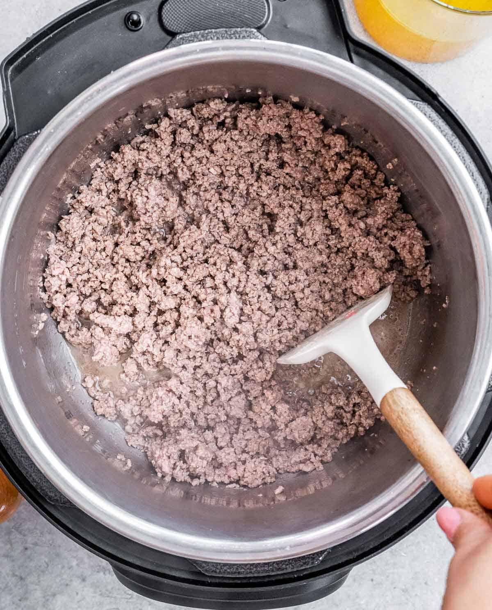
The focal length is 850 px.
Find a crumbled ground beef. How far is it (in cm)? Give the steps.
Location: (227, 285)
Edge pixels: (178, 480), (273, 102)
Span in pixels = √((273 − 178)² + (480 − 102)²) = 390 px
Real span ≈ 20.3 cm
Depth = focal length × real span ÷ span in pixels = 850 × 20.3 ÷ 390 = 44.2 cm
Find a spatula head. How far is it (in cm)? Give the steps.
Location: (339, 329)
Edge pixels: (279, 363), (391, 291)
Span in pixels = √((391 − 279)² + (363 − 291)²) = 133 px
Real span ≈ 6.6 cm
Depth = focal length × real span ÷ span in pixels = 850 × 6.6 ÷ 133 = 42.2 cm
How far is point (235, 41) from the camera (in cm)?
38.7
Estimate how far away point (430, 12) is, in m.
0.432
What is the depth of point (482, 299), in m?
0.386
